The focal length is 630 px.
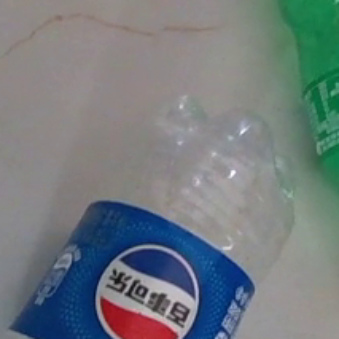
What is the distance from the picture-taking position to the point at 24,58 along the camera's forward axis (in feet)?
0.746

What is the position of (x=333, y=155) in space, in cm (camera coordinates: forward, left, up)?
(23.7, -6.3, 0.6)

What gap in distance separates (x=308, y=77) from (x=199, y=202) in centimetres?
10.0

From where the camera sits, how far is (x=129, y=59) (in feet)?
0.803

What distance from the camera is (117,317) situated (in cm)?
16.1

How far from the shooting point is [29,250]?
0.695ft

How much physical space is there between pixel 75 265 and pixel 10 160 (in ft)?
0.197

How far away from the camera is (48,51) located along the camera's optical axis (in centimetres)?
23.2

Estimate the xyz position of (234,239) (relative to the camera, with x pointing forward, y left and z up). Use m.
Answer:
(0.182, -0.019, -0.020)

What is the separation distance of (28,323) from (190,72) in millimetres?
125

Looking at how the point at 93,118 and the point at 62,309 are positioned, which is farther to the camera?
the point at 93,118

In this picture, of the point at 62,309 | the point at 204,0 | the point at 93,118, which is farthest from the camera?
the point at 204,0

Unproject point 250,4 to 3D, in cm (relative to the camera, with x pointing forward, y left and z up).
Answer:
(27.7, -3.7, 7.5)

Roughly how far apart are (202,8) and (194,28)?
1.1 cm

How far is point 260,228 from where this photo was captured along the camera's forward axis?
189 millimetres

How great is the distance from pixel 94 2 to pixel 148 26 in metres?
0.024

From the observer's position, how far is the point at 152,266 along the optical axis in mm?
167

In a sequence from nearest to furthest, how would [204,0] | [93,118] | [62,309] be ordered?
[62,309], [93,118], [204,0]

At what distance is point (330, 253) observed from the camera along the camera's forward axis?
0.259 meters

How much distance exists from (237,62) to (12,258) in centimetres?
12.2

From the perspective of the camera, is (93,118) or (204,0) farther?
(204,0)

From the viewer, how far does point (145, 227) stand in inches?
6.74
